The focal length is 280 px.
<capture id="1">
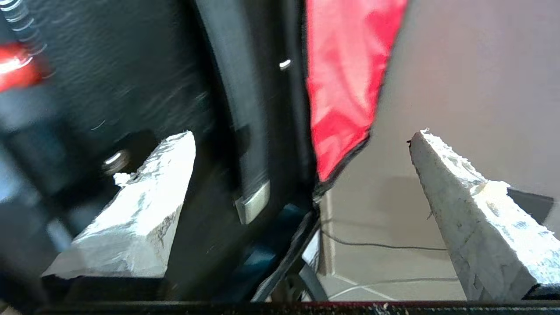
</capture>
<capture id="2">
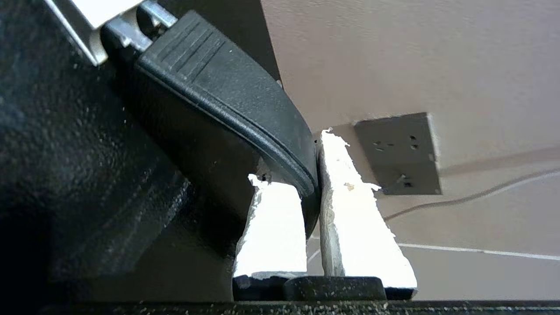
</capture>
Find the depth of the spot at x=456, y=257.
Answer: 58.6 cm
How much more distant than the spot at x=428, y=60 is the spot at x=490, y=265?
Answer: 26.8 cm
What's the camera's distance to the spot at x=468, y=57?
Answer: 26.9 cm
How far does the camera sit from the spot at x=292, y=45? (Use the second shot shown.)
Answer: 31.7 cm
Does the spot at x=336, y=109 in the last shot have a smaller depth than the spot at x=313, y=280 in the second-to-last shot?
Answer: Yes
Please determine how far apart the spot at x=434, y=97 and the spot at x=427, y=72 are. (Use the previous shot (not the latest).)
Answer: 3.7 cm
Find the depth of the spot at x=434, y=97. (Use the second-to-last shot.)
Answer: 39.8 cm
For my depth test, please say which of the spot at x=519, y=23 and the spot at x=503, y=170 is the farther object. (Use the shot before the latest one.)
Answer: The spot at x=503, y=170
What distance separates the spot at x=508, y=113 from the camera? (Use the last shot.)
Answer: 30.2 cm
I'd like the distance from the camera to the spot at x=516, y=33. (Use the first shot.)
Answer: 31.8 cm
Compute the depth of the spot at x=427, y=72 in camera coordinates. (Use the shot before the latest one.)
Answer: 38.5 cm
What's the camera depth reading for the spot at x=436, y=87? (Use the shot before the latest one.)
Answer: 38.9 cm
